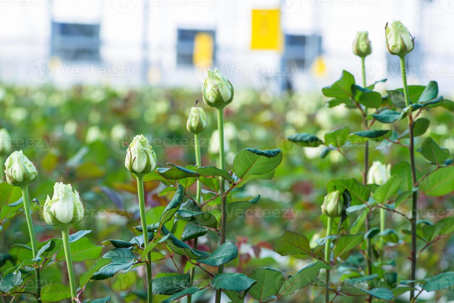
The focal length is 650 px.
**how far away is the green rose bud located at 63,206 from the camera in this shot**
Around 31.2 in

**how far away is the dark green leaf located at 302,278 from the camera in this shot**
Around 33.7 in

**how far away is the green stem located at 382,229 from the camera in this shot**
Around 43.7 in

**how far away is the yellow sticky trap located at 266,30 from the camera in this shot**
Around 154.6 in

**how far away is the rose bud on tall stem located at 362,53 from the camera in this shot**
Around 40.3 in

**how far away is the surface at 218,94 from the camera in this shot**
Around 33.9 in

